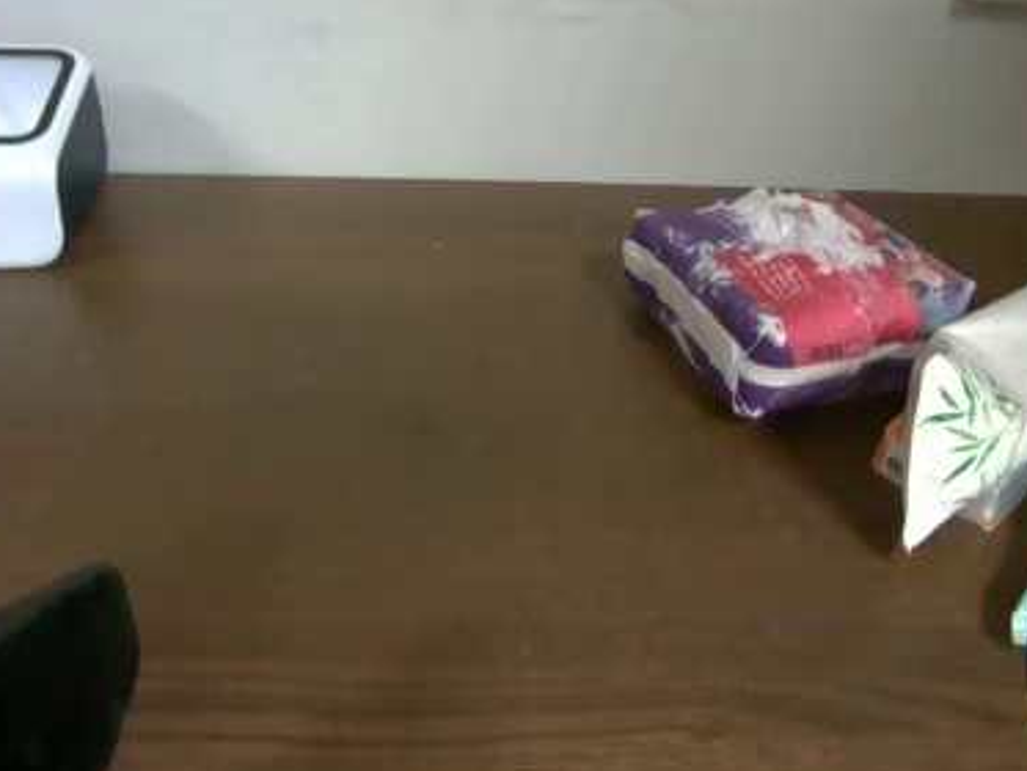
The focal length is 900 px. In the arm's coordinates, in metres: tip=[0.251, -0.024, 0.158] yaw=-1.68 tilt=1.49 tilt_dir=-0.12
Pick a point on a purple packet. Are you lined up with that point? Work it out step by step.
Purple packet: pixel (797, 296)
Spot straight below the gripper: below the image
Error right in the image ≈ 0.101 m
Error up in the image ≈ 0.271 m
Image right, in the arm's axes = (cos(yaw), sin(yaw)) = (cos(-1.68), sin(-1.68)) = (-0.109, -0.994)
Image up, in the arm's axes = (-sin(yaw), cos(yaw)) = (0.994, -0.109)
Move = error right · image right + error up · image up = 0.101 · (-0.109, -0.994) + 0.271 · (0.994, -0.109) = (0.258, -0.130) m
Goal = tip + move = (0.251, -0.024) + (0.258, -0.130) = (0.509, -0.154) m
Length of the move = √(0.258² + (-0.130)²) = 0.289 m
Lined up (within 0.02 m)? 0.289 ≥ 0.02, so no
